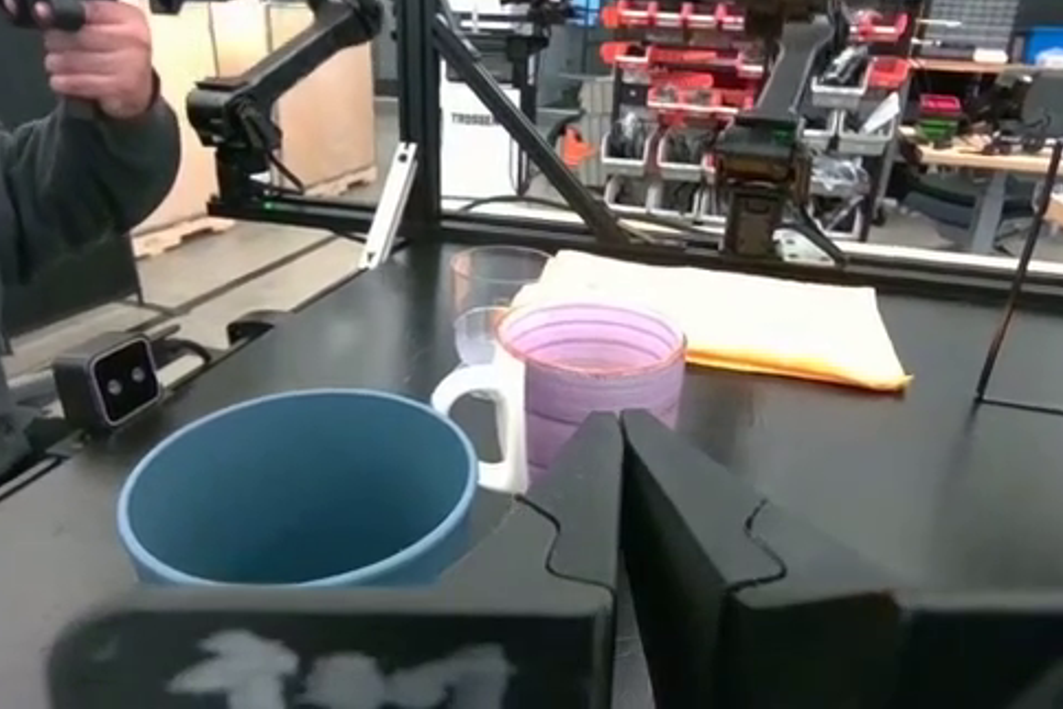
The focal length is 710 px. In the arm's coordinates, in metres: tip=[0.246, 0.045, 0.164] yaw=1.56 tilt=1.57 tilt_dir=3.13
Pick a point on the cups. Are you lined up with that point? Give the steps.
Cups: at (299, 494)
Where the gripper would land if it went straight down: below the image
Gap right in the image ≈ -0.084 m
Gap up in the image ≈ 0.088 m
Image right, in the arm's axes = (cos(yaw), sin(yaw)) = (cos(1.56), sin(1.56)) = (0.011, 1.000)
Image up, in the arm's axes = (-sin(yaw), cos(yaw)) = (-1.000, 0.011)
Move = gap right × image right + gap up × image up = -0.084 × (0.011, 1.000) + 0.088 × (-1.000, 0.011) = (-0.089, -0.083) m
Goal = tip + move = (0.246, 0.045) + (-0.089, -0.083) = (0.157, -0.038) m
Length of the move = √((-0.089)² + (-0.083)²) = 0.122 m
Lined up (within 0.02 m)? 0.122 ≥ 0.02, so no
